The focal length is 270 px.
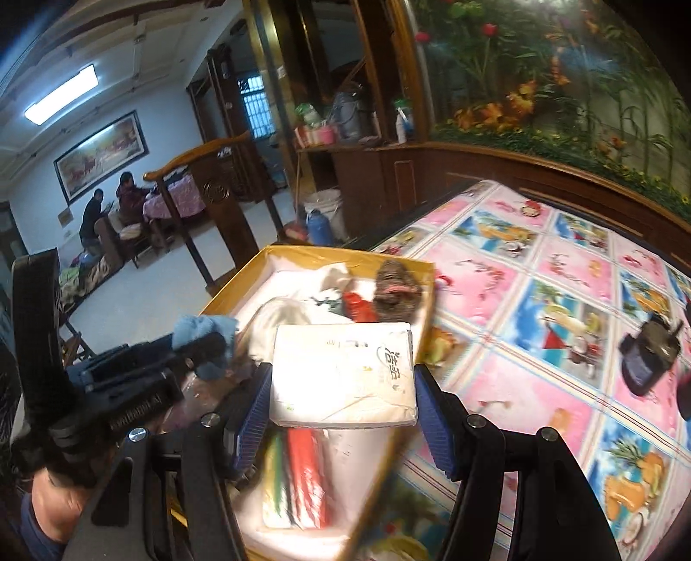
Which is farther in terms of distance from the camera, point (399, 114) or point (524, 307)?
point (399, 114)

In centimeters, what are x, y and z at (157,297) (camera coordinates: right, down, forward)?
(-174.3, -1.0, 209.1)

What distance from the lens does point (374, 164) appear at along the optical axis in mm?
1377

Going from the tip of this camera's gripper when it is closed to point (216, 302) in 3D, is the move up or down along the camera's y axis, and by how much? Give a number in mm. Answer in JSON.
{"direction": "up", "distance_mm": 31}

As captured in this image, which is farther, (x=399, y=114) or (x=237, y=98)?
(x=237, y=98)

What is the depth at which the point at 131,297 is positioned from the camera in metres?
2.24

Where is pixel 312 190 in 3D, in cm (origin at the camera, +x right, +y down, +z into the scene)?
(-23.6, -89.6, 208.4)

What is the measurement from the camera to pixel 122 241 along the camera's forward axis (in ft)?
8.59

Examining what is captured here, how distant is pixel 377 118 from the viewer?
4.349 feet

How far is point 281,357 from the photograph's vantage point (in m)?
0.12

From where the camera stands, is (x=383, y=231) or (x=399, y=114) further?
(x=399, y=114)

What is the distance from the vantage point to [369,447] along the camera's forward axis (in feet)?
0.60

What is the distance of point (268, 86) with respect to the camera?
166.8 cm

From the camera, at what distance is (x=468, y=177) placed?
1.15 m

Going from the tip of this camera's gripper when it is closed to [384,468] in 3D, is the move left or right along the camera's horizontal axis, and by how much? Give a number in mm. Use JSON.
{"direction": "right", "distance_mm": 26}

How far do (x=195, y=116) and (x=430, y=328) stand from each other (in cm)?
542.4

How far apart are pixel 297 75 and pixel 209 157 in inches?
55.82

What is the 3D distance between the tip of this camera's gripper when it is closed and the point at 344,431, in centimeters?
10.0

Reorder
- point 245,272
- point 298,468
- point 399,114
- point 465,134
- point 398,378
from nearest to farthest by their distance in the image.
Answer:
point 398,378, point 298,468, point 245,272, point 465,134, point 399,114

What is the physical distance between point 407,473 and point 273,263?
0.31 metres

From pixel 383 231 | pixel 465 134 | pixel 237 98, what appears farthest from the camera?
pixel 237 98

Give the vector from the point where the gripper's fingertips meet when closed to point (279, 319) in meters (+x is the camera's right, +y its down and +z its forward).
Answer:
(-0.048, -0.020, 0.070)

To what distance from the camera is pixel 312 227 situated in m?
1.74

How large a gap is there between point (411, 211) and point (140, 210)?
359.1 centimetres

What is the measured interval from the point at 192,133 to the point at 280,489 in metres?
5.40

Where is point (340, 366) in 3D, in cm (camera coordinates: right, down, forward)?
(0.0, 2.9, 11.0)

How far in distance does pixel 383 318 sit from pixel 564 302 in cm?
23.8
